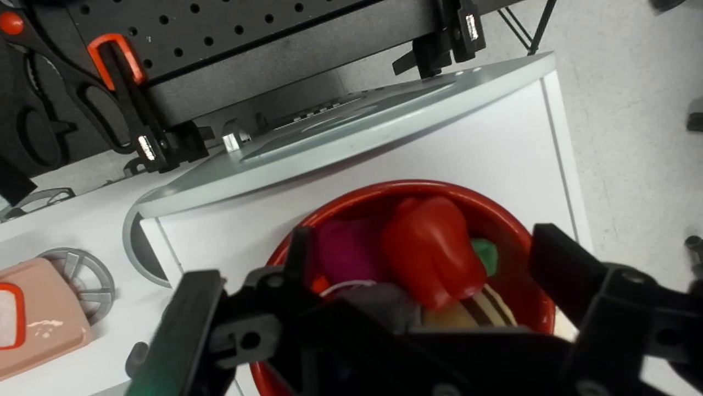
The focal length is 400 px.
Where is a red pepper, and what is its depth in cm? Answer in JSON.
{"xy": [431, 247], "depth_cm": 17.6}
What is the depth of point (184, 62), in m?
0.321
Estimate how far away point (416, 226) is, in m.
0.178
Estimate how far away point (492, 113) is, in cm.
23.7
